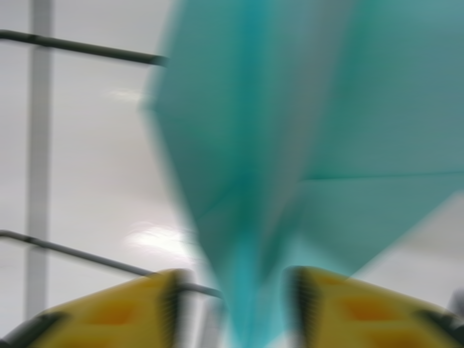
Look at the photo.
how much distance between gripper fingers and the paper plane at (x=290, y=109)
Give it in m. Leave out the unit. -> 0.06
